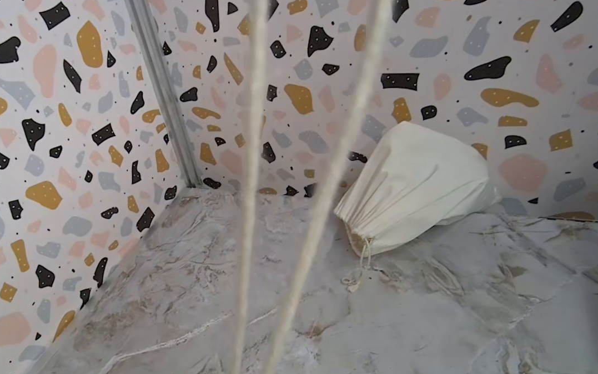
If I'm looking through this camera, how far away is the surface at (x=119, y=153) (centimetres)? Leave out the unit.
66.2
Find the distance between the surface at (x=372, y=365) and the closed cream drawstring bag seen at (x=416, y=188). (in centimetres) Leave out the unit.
23.3
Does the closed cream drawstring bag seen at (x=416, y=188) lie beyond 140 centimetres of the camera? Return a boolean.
False
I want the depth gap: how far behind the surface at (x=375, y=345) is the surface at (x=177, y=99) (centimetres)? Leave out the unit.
28.9
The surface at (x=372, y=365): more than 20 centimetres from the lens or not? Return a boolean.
True
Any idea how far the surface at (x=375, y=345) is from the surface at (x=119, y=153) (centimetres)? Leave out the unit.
52.7
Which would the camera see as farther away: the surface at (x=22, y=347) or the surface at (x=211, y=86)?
surface at (x=211, y=86)
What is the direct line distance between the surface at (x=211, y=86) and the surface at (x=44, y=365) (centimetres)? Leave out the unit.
55.2
